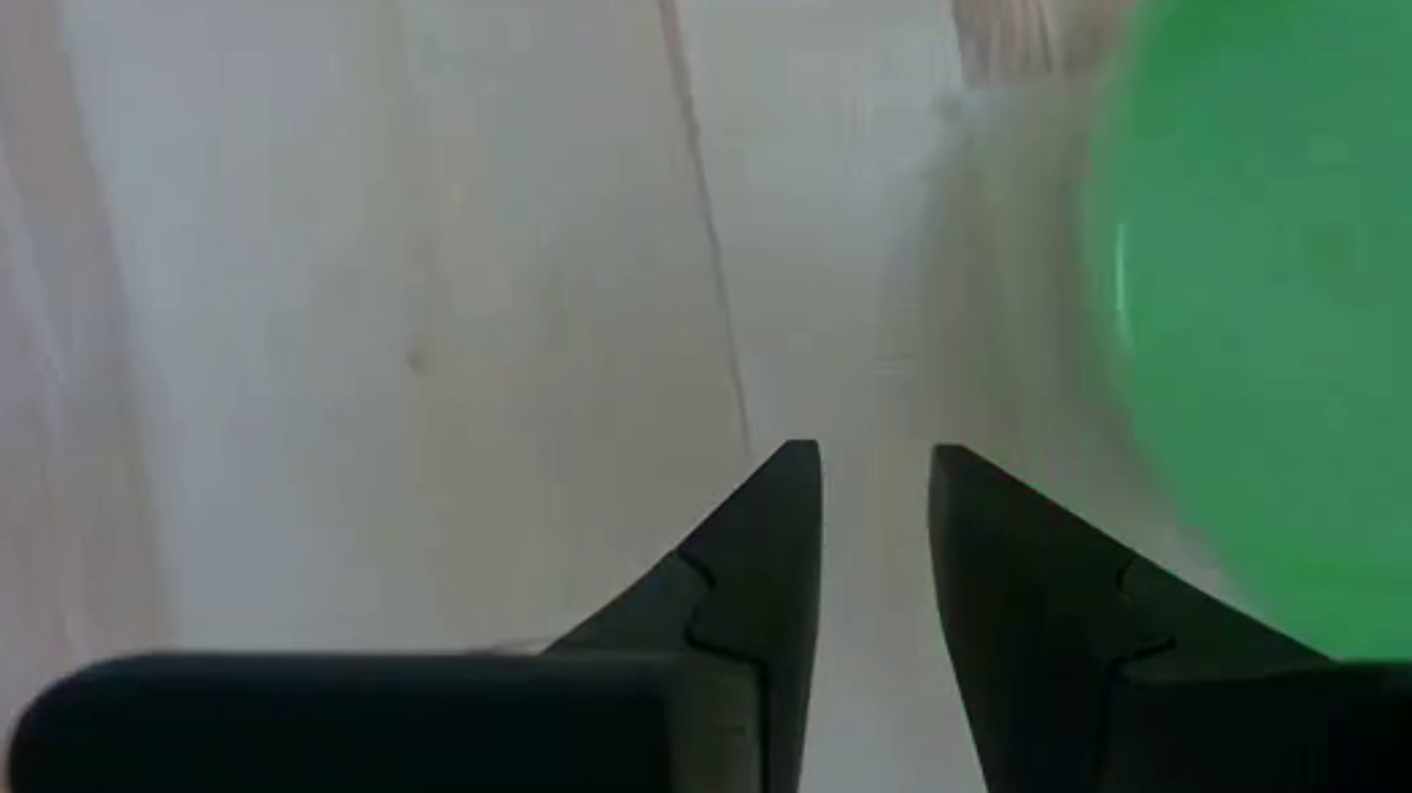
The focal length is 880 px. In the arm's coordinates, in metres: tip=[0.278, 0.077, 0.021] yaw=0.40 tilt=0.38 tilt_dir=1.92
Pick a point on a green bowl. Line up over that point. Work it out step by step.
Green bowl: pixel (1367, 198)
Spot straight below the gripper: (857, 448)
Error right in the picture ≈ 0.082 m
Error up in the picture ≈ 0.040 m
Picture right, in the arm's axes = (cos(yaw), sin(yaw)) = (cos(0.40), sin(0.40)) = (0.921, 0.389)
Picture up, in the arm's axes = (-sin(yaw), cos(yaw)) = (-0.389, 0.921)
Move = error right × picture right + error up × picture up = 0.082 × (0.921, 0.389) + 0.040 × (-0.389, 0.921) = (0.060, 0.069) m
New position = tip + move = (0.278, 0.077) + (0.060, 0.069) = (0.338, 0.146) m
Length of the move = √(0.060² + 0.069²) = 0.091 m
Lined up before the move (within 0.02 m)? 0.091 ≥ 0.02, so no
